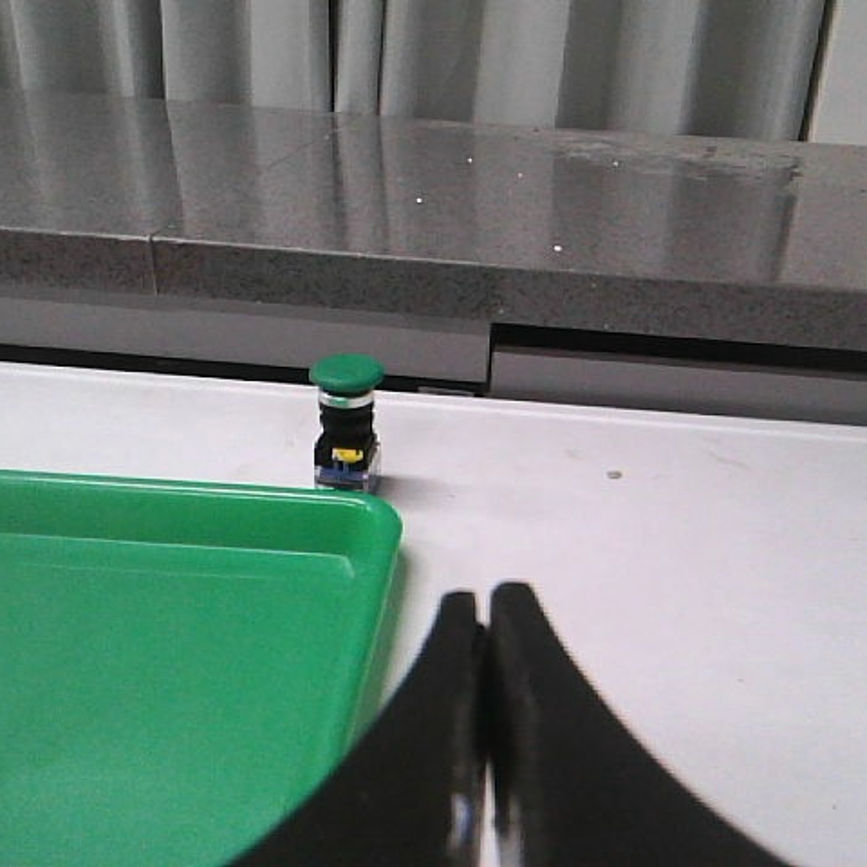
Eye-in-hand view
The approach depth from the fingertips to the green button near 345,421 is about 33 cm.
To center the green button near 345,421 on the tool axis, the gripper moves 7 cm left and 9 cm down.
